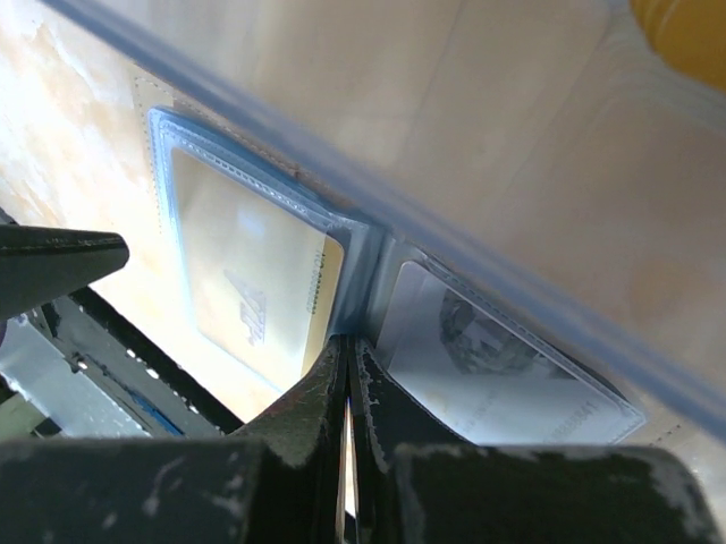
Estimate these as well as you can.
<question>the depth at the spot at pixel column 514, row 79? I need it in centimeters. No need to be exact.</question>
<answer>8 cm from the camera.</answer>
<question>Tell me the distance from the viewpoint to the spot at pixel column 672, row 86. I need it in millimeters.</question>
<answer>I'd estimate 69 mm.</answer>
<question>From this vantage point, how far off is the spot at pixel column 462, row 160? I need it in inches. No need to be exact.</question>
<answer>It's roughly 4 in from the lens.</answer>
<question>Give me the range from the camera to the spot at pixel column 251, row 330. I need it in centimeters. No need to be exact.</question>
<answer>I'd estimate 17 cm.</answer>
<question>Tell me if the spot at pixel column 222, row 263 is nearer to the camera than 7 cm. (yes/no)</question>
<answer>No</answer>
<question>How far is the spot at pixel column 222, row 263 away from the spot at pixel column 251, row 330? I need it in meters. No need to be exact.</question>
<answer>They're about 0.03 m apart.</answer>
